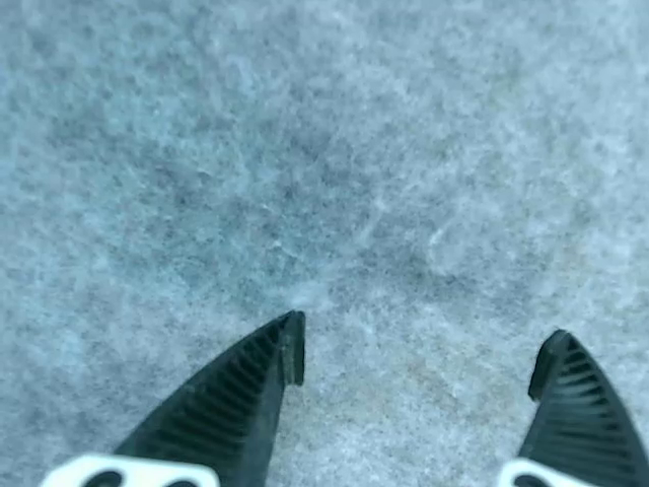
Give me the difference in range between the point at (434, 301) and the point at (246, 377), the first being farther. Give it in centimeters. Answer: Roughly 2.2 cm
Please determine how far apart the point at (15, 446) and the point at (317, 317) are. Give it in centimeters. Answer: Roughly 8.7 cm
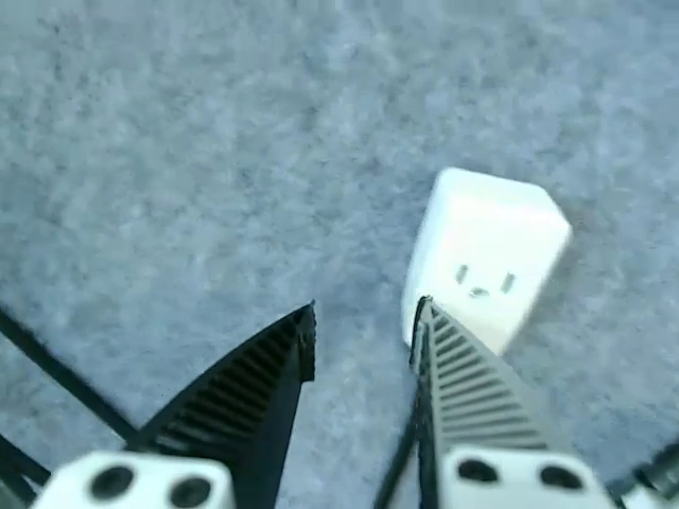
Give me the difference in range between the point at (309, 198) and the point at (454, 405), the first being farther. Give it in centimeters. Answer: Roughly 4.5 cm
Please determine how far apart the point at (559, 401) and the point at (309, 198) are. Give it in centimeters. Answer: Roughly 11.6 cm
